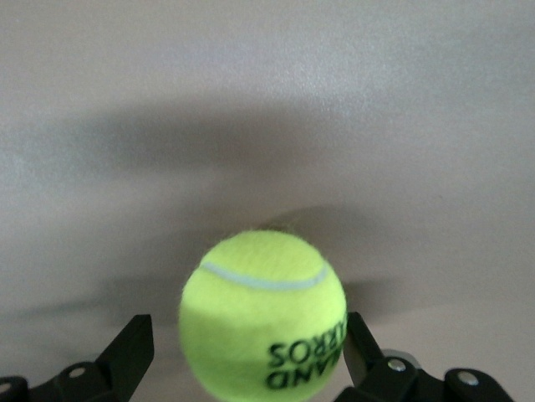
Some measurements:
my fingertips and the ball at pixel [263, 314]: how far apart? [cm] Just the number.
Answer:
5.9
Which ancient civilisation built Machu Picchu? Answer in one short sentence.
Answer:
The Inca built Machu Picchu.
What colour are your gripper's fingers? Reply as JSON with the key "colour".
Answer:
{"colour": "black"}
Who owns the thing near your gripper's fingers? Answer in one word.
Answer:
Unknown
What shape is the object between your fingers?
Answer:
Round, like a sphere
